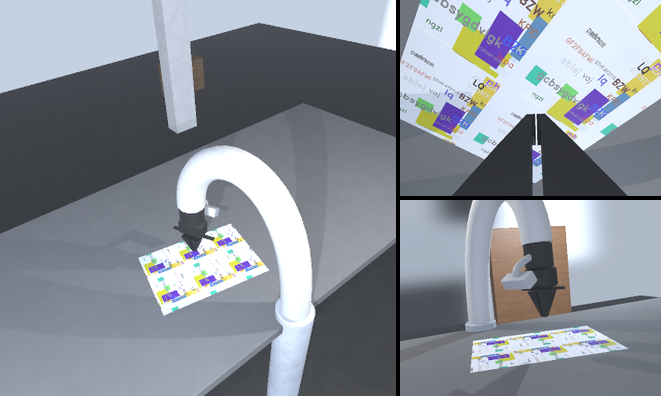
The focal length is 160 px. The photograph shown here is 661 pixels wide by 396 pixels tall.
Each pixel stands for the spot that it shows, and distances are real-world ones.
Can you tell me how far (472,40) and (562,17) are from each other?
0.242 ft

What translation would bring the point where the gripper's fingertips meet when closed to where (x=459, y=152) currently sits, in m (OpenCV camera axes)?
(-0.096, 0.057, 0.112)

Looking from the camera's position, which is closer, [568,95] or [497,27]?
[497,27]

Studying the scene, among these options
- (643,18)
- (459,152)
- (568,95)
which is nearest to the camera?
(643,18)

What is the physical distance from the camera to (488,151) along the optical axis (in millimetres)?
203

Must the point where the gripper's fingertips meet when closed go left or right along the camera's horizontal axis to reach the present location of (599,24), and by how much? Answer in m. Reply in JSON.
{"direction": "right", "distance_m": 0.049}

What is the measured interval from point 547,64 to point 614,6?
0.063m

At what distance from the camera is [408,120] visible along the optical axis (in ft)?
0.591

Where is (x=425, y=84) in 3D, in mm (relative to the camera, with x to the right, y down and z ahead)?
(-100, -13, 154)

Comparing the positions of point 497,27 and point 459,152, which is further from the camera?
point 459,152

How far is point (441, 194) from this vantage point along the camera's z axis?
266 millimetres

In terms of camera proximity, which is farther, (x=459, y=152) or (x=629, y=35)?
(x=459, y=152)

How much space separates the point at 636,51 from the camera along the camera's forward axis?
0.428ft

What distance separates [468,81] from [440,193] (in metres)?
0.226

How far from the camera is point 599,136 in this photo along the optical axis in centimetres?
18.3

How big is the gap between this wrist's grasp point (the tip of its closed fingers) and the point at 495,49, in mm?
74

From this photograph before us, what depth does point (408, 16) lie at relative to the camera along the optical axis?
12.3 centimetres

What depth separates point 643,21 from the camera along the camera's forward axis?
0.119 meters

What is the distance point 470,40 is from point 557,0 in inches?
2.87

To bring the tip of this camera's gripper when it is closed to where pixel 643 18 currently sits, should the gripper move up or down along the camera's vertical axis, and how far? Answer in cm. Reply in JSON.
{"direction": "up", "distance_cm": 7.2}

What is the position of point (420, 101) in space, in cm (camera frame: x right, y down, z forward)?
(-11.4, 0.3, 16.5)

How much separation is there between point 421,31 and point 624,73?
0.567 feet

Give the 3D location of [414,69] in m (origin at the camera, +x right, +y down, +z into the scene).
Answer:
(-0.105, -0.026, 0.146)

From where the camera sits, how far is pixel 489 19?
0.122m

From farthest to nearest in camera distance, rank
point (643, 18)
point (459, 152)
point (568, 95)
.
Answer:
point (459, 152) > point (568, 95) > point (643, 18)

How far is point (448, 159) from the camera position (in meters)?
0.215
